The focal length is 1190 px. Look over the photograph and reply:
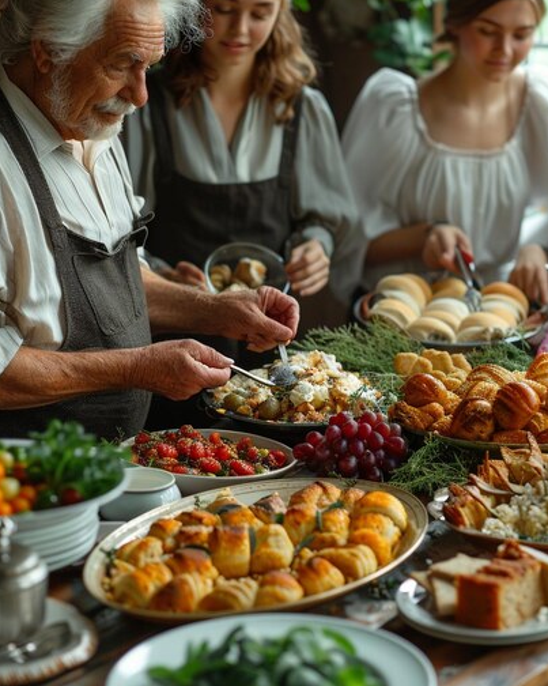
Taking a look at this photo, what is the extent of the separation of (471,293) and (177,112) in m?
1.12

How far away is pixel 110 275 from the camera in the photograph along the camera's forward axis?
2720mm

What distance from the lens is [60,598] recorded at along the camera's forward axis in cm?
188

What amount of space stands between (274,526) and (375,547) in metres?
0.17

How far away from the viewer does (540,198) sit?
437 centimetres

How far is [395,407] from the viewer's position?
254 centimetres

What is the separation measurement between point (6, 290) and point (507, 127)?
246 centimetres

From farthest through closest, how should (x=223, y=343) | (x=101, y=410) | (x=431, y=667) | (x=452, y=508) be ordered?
(x=223, y=343), (x=101, y=410), (x=452, y=508), (x=431, y=667)

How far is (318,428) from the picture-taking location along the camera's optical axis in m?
2.65

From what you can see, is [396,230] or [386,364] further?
[396,230]

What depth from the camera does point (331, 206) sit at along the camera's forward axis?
4.03m

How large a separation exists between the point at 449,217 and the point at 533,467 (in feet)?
7.41

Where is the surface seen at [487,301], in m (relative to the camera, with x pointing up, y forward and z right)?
(0.13, 3.59, 0.65)

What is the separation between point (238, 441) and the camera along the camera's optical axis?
2555mm

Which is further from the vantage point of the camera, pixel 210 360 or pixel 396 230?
pixel 396 230

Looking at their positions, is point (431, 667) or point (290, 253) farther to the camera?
point (290, 253)

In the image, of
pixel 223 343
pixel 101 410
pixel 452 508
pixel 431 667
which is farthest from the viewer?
pixel 223 343

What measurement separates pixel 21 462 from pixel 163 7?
116 cm

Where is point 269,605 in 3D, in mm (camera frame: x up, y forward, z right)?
(-386, 1761, -6)

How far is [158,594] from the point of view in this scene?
177 centimetres

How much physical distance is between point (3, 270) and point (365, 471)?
0.84 m

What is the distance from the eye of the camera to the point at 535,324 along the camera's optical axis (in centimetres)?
344

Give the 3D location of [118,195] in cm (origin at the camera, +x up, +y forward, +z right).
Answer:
(36, 288, -38)
